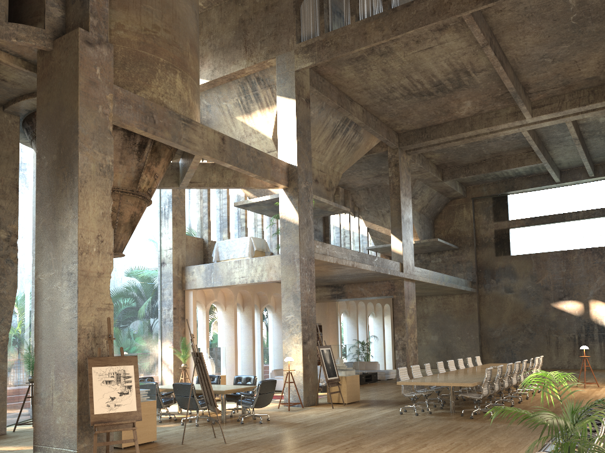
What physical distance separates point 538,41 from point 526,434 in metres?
10.7

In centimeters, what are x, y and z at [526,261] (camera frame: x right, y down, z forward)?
(1100, 173, 2703)

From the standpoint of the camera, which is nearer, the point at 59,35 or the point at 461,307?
the point at 59,35

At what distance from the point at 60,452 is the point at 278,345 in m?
13.2

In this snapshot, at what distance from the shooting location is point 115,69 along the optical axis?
1086cm

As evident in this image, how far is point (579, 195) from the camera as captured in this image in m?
52.8

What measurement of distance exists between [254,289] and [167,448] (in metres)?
10.9

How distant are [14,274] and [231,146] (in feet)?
17.4

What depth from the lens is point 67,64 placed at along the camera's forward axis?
875 cm

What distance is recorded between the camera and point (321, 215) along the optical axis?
20.1 metres

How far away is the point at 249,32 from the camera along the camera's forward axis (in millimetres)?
16243

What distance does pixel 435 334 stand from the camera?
2850 cm

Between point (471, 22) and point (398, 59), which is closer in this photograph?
point (471, 22)

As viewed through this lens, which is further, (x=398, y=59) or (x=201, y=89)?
(x=201, y=89)

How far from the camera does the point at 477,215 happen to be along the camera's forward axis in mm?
28729

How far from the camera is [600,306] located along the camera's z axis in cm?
2491

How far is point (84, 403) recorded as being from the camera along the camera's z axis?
7651 millimetres

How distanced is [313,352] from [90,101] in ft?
27.1

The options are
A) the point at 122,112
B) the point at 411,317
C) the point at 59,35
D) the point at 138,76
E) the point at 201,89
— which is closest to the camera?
the point at 59,35

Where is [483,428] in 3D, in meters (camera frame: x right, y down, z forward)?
(3.31, 3.68, 9.67)

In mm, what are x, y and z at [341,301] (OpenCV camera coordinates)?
(1771, 3420, 24860)

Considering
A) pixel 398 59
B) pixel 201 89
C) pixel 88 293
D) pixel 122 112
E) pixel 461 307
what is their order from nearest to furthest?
pixel 88 293 < pixel 122 112 < pixel 398 59 < pixel 201 89 < pixel 461 307

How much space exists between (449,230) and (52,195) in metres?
23.6
